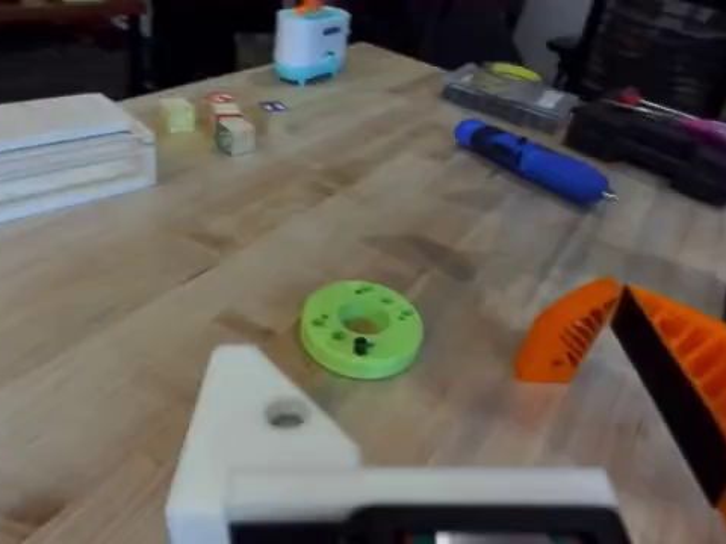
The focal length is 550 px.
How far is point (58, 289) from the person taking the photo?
39.5 centimetres

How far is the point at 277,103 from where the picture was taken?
669mm

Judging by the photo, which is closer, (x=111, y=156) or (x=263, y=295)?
(x=263, y=295)

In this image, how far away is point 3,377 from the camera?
0.33m

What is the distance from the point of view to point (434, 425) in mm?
352

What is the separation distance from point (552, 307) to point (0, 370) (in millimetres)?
356

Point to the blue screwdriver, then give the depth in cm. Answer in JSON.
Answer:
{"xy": [531, 159], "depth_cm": 66.0}

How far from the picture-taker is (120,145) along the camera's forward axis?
1.666 feet

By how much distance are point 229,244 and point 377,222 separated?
149 millimetres

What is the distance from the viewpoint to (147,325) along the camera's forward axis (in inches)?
14.98

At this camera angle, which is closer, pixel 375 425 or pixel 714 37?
pixel 375 425

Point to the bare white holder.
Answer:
(259, 438)

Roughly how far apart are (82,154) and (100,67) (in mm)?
2914

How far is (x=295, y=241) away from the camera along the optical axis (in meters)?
0.49

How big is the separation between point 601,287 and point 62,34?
3564 millimetres

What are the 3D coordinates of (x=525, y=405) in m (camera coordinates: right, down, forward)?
(0.113, 0.093, 0.381)

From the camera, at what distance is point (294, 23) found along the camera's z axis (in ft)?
2.49

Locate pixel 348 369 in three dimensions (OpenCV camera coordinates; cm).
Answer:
(-0.9, 6.5, 36.6)

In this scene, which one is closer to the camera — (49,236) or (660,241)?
(49,236)
